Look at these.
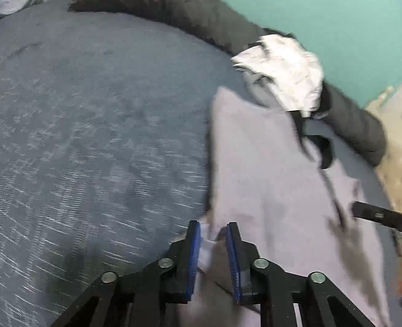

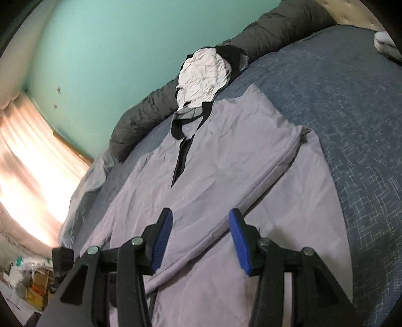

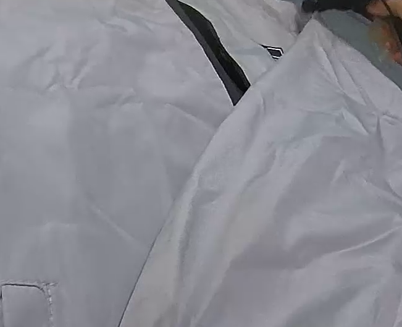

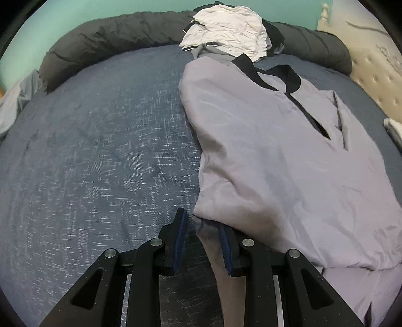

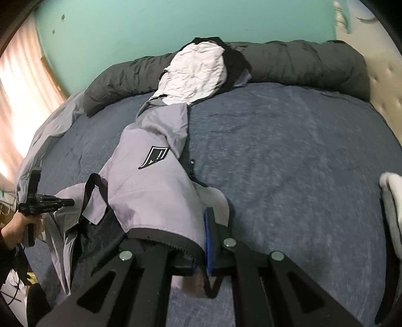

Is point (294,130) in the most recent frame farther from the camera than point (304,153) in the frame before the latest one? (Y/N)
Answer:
Y
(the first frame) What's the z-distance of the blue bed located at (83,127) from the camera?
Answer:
0.138 metres
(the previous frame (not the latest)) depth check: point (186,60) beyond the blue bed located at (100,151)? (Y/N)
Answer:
Y
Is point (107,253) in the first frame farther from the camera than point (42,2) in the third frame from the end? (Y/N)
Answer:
N
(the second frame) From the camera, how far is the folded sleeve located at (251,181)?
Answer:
0.186 metres
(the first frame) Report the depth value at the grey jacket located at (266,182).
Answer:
0.186 metres
